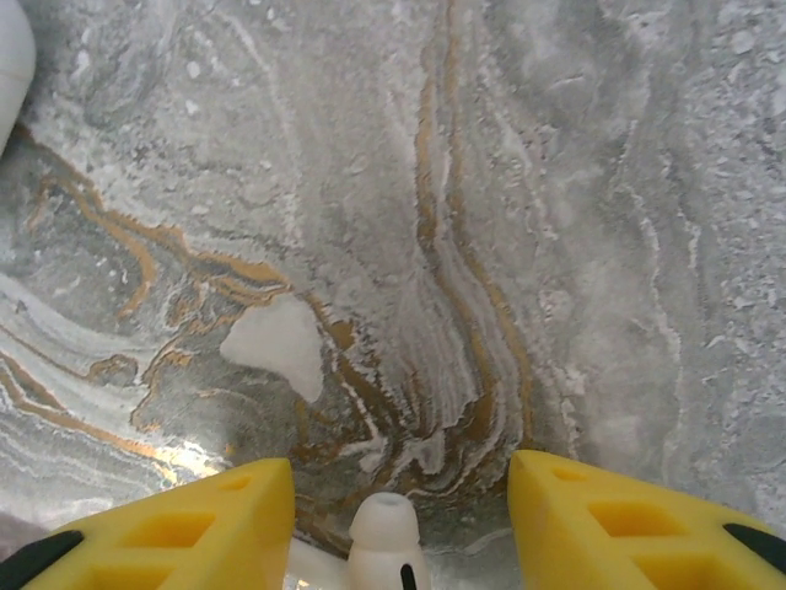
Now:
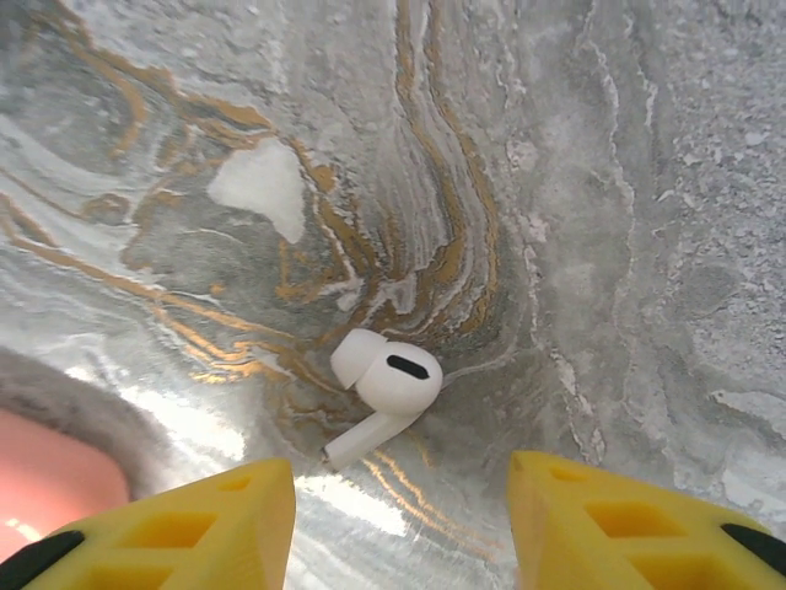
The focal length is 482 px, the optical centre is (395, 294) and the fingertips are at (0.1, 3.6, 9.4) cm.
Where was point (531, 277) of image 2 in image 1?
[569, 432]
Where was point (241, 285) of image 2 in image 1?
[256, 446]
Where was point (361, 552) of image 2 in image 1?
out of view
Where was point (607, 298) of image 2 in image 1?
[655, 452]
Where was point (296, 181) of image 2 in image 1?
[313, 338]
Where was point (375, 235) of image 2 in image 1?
[398, 392]
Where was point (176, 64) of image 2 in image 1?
[186, 222]
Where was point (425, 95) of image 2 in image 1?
[449, 245]
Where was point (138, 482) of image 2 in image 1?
out of view
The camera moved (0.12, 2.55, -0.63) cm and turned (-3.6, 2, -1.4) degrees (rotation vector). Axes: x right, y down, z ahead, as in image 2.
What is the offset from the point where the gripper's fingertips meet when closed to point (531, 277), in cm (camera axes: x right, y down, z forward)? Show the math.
Same point in image 1: (569, 432)
Lens distortion: small
Corrected for the turn = (569, 432) rotated by (3.6, -2, 1.4) degrees = (545, 402)
Shift in y = 402 − 277 = 125 px
Pixels from centre = 402 − 294 = 108 px
Depth = (focal length × move down − pixels from centre × move ahead) ÷ shift = (482 × 2.55 − 108 × (-0.63)) ÷ 125 = (1229.1 − (-68.04)) ÷ 125 = 1297.14 ÷ 125 = 10.4 cm
Right of the camera = (x − centre x) × depth ÷ focal length = (531 − 395) × 10.4 ÷ 482 = 2.9 cm
Down from the camera = (y − centre y) × depth ÷ focal length = (277 − 294) × 10.4 ÷ 482 = -0.4 cm
Offset = (right, down, depth) − fingertips = (2.9, -0.4, 10.4) − (0.1, 3.6, 9.4) = (2.8, -4.0, 1.0) cm
Between the fingers? no
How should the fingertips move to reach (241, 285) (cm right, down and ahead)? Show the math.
Same point in image 1: (256, 446)
Lens distortion: small
Corrected for the turn = (256, 446) rotated by (3.6, -2, 1.4) degrees = (237, 411)
Shift in y = 411 − 285 = 126 px
Pixels from centre = 411 − 294 = 117 px
Depth = (focal length × move down − pixels from centre × move ahead) ÷ shift = (482 × 2.55 − 117 × (-0.63)) ÷ 126 = (1229.1 − (-73.71)) ÷ 126 = 1302.81 ÷ 126 = 10.3 cm
Right of the camera = (x − centre x) × depth ÷ focal length = (241 − 395) × 10.3 ÷ 482 = -3.3 cm
Down from the camera = (y − centre y) × depth ÷ focal length = (285 − 294) × 10.3 ÷ 482 = -0.2 cm
Offset = (right, down, depth) − fingertips = (-3.3, -0.2, 10.3) − (0.1, 3.6, 9.4) = (-3.4, -3.8, 0.9) cm
Between the fingers? no
